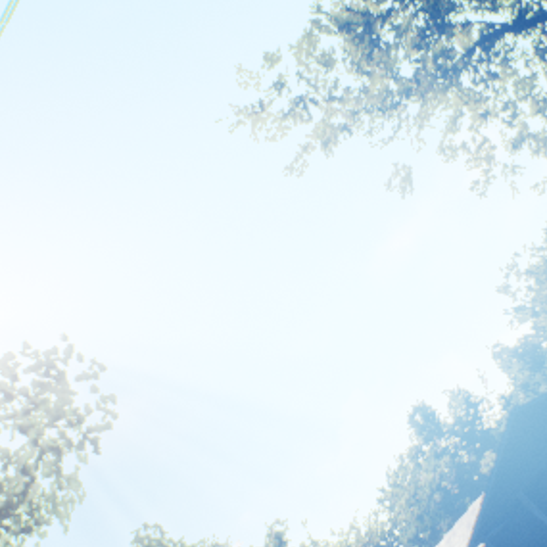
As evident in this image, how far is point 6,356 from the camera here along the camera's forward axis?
57.1 feet

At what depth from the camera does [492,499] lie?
906 inches

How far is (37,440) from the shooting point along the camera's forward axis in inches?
658

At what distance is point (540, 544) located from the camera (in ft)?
85.6

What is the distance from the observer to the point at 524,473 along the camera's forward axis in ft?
73.2
